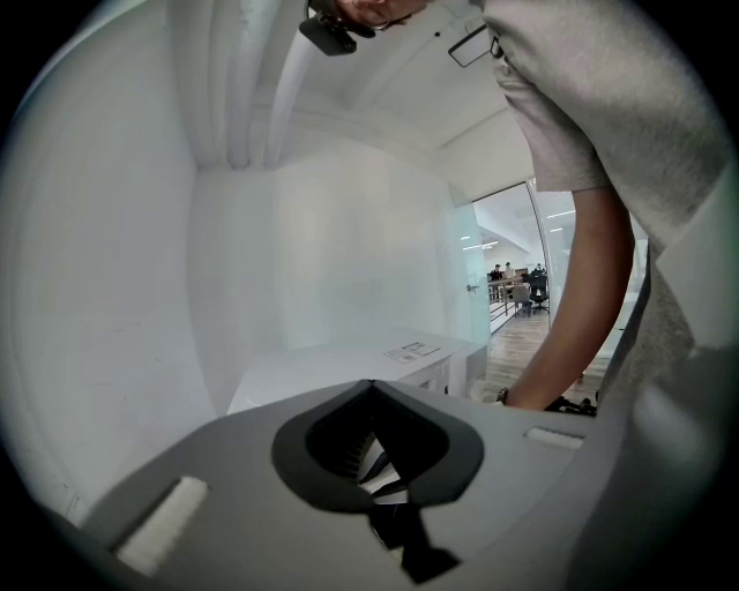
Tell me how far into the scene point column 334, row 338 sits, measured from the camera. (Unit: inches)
44.0 in from the camera.
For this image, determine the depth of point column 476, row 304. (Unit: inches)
Depth: 79.4 in.
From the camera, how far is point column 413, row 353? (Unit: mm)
That's 314 mm.
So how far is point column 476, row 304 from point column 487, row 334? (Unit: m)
Straight line: 0.584 m.
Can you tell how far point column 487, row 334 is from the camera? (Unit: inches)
About 86.4 in.
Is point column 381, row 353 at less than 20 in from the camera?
yes
